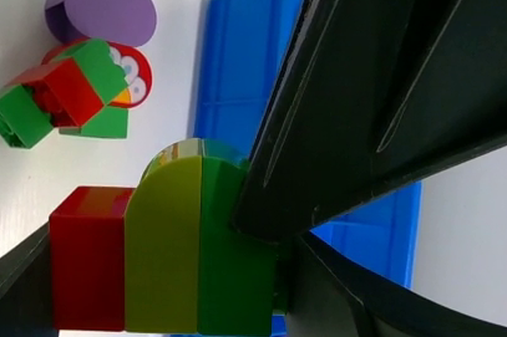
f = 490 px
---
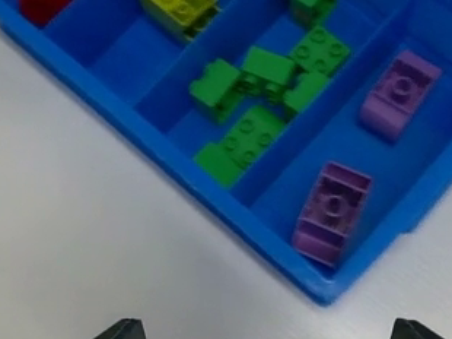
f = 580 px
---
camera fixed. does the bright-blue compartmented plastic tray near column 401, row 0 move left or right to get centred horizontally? left
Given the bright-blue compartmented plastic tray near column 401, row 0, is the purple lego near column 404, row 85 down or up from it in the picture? down
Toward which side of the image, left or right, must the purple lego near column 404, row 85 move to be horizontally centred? left
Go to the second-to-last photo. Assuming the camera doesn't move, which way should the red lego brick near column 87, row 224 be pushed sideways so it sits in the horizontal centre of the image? right
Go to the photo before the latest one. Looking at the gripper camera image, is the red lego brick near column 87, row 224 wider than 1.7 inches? no
